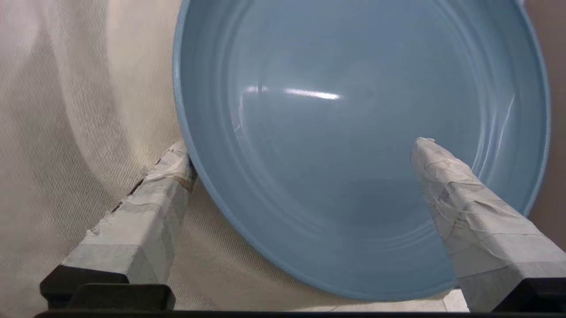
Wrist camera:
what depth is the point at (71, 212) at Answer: Roughly 108 millimeters.
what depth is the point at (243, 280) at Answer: Roughly 127 millimeters.
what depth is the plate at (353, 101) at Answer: Roughly 148 millimeters.
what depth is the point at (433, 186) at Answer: Roughly 101 millimeters.
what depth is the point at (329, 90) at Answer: Roughly 145 millimeters.
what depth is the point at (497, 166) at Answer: Roughly 158 millimeters.
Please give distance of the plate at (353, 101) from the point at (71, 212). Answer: Approximately 133 millimeters.
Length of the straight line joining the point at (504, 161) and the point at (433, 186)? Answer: roughly 91 millimeters
